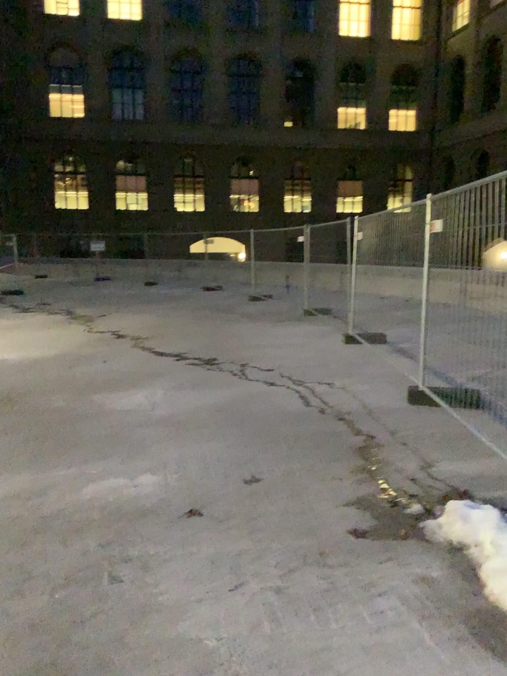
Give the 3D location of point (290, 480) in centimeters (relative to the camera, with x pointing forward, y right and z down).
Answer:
(360, 25, 97)

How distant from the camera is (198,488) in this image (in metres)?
3.48

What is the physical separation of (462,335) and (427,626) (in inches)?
101

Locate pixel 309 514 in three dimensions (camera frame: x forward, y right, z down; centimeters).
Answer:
(313, 32, 103)

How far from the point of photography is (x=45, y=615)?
7.37 feet

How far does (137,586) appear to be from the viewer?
245cm

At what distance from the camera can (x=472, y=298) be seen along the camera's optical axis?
4.22 metres

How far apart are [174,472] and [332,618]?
1.73 m

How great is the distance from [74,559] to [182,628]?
2.45 ft

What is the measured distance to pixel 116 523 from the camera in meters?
3.02

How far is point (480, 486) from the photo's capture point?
345 cm

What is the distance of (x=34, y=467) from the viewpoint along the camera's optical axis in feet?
12.5

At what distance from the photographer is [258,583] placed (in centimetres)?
247

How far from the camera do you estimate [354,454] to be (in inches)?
160

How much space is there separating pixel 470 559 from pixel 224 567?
1147 millimetres

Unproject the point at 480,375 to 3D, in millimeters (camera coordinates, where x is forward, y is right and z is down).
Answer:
(4117, 1681, 327)

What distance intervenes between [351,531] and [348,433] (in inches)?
63.9
